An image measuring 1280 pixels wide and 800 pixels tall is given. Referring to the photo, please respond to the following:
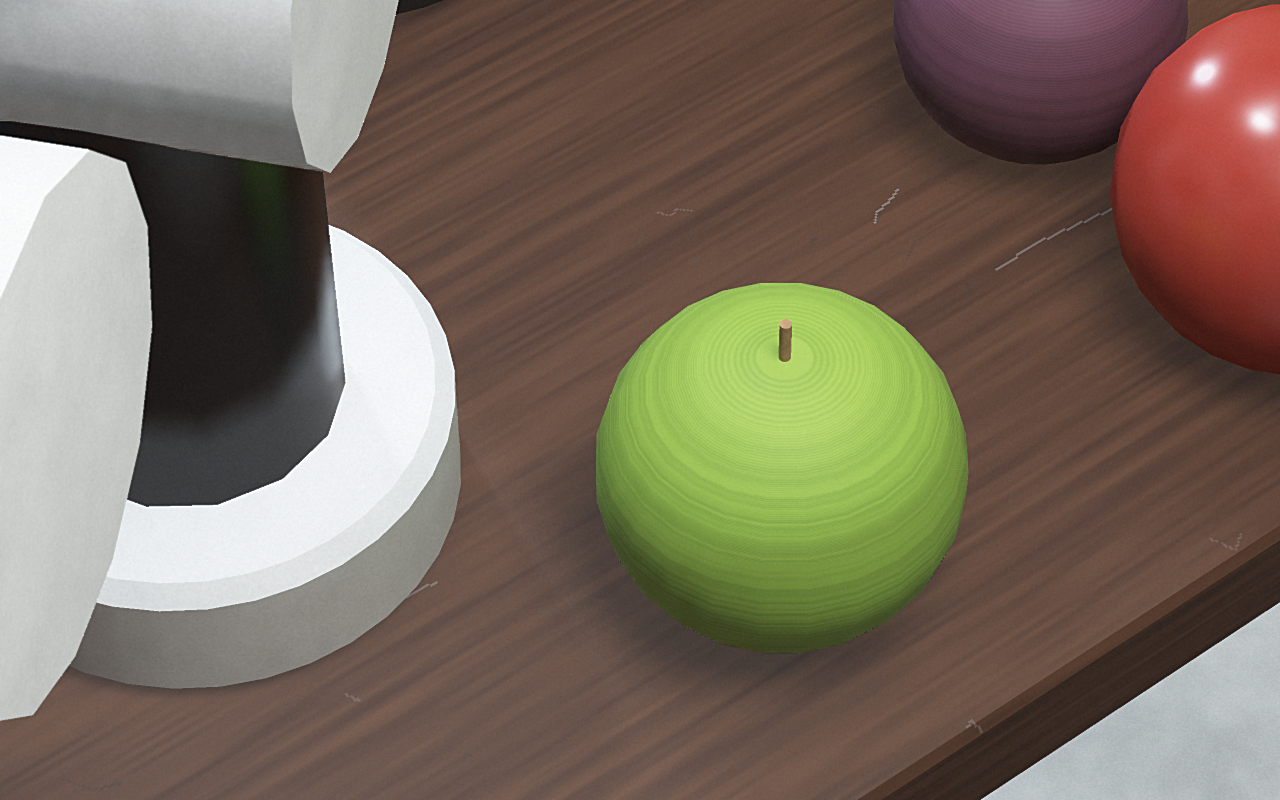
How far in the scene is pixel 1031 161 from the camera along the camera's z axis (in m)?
0.852

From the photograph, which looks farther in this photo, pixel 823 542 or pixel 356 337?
pixel 356 337

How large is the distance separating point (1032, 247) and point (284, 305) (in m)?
0.199

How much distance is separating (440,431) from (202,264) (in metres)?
0.087

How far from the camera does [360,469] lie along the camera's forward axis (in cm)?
77.3

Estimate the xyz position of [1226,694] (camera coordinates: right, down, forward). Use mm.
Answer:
(256, 128, 1644)

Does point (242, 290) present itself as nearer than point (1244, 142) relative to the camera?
Yes

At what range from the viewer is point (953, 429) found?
758 mm

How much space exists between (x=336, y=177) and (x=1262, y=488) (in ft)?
0.736

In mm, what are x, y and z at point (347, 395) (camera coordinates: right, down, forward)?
(-61, -1, 786)

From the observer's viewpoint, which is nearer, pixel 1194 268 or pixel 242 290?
pixel 242 290

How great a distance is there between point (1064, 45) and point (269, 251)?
19.9 cm

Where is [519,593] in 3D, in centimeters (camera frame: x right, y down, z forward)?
(-2.5, 4.1, 79.6)

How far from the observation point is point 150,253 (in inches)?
27.87

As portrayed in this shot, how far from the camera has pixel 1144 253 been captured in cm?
80.4

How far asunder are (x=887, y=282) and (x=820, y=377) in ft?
0.368

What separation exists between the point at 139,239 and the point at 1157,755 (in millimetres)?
1110

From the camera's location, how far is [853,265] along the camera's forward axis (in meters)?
0.854

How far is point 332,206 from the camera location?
0.867 metres

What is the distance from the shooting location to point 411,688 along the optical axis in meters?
0.781

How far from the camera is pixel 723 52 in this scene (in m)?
0.897
